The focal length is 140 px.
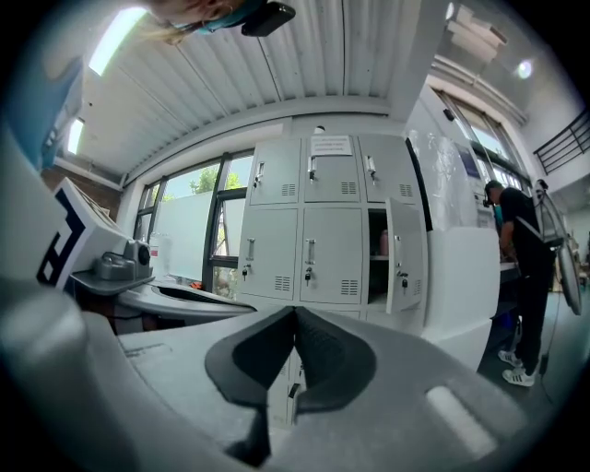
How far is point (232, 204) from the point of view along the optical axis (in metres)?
1.672

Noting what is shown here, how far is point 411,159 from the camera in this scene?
615 millimetres

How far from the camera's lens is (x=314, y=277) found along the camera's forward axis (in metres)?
0.594

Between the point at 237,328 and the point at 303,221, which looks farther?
the point at 303,221

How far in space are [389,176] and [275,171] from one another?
605 millimetres

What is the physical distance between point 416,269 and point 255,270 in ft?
2.412

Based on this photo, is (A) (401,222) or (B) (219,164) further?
(B) (219,164)

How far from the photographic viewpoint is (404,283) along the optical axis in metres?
0.394

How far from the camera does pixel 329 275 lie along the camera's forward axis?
583 millimetres

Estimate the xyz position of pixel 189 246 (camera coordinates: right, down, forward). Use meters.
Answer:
(-1.584, 0.165, 1.777)

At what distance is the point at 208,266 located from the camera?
1545 mm

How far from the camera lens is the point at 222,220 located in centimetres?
166.9

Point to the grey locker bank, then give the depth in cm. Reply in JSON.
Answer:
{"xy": [313, 239], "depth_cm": 62.2}

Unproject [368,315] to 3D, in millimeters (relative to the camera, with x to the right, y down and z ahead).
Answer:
(316, 352, 521)

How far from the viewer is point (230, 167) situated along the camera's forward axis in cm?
183.4

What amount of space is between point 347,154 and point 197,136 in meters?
2.208

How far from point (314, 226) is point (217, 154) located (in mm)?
2200

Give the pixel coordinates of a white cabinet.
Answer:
(466, 277)

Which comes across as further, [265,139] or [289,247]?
[265,139]
